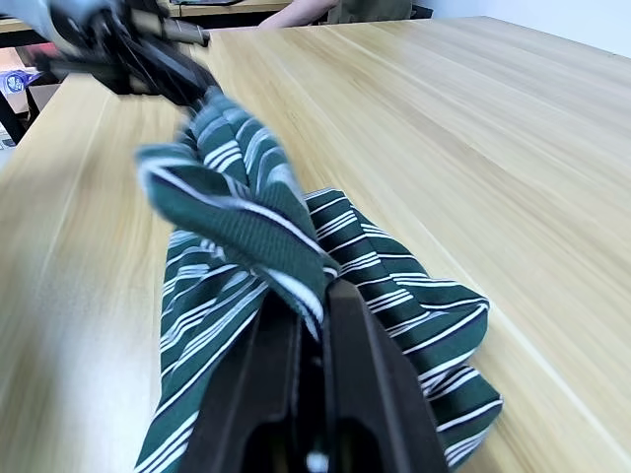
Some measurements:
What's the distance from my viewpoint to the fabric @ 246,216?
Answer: 0.076 metres.
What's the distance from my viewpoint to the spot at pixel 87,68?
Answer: Maybe 0.206 metres.
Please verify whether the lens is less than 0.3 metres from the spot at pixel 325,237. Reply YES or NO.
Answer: YES.
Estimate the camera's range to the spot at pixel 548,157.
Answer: 0.333 metres, roughly.
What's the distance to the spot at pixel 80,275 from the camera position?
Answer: 0.231 metres.
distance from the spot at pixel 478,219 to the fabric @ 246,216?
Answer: 0.248 metres or so.
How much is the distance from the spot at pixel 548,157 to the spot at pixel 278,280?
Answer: 0.393 metres
